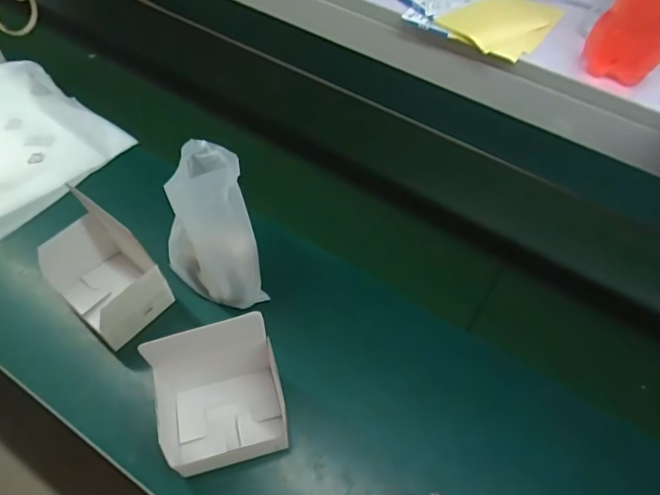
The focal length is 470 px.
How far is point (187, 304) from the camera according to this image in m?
0.770

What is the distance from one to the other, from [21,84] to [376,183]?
75.6 cm

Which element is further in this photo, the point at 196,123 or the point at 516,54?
the point at 196,123

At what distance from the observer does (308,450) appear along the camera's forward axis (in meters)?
0.659

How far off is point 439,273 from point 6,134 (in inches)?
35.59

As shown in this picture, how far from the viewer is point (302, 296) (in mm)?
772

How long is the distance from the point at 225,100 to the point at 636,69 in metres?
0.913

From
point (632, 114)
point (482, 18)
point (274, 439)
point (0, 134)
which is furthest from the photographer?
point (0, 134)

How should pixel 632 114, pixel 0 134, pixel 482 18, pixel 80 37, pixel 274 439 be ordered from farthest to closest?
pixel 80 37, pixel 0 134, pixel 274 439, pixel 482 18, pixel 632 114

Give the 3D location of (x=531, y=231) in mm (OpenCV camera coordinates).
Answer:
(409, -32, 970)

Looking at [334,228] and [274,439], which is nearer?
[274,439]

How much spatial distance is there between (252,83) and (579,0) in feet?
2.520

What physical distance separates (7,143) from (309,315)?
65.1 centimetres

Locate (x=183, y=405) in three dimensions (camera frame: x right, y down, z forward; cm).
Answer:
(-20.6, 22.2, 66.7)

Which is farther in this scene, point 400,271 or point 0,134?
point 400,271

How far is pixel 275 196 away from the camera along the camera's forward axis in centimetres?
116.7

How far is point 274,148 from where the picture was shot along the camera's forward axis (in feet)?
3.706

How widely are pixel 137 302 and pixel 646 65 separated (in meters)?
0.656

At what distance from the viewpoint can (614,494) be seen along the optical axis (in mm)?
962

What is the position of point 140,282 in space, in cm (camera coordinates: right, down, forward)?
(-26.9, 4.9, 67.2)

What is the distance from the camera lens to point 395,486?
2.078ft

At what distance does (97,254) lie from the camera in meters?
0.772

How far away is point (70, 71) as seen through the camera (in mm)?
1122
